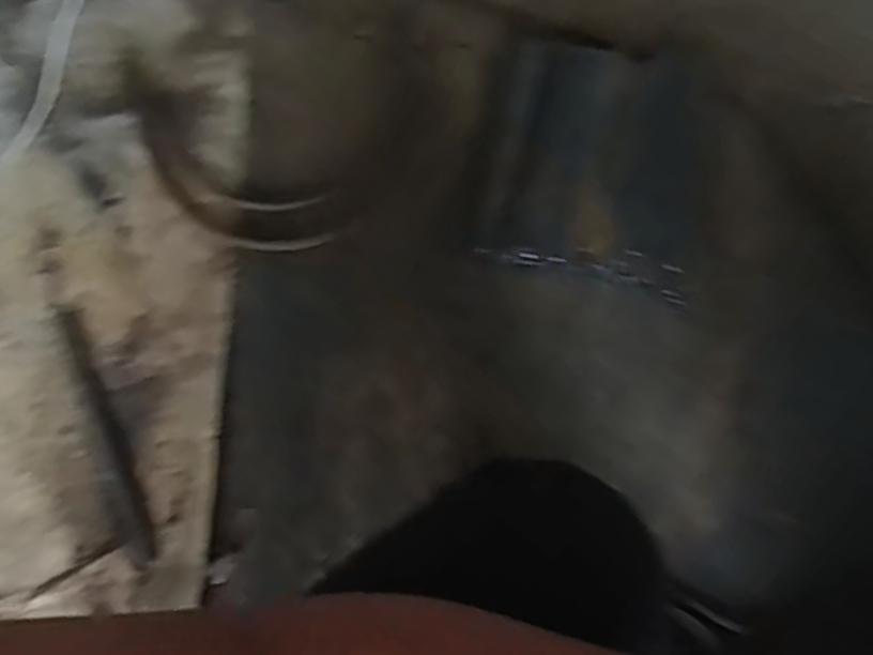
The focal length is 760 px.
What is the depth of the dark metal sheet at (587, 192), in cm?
89.9
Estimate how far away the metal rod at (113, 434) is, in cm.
82.5
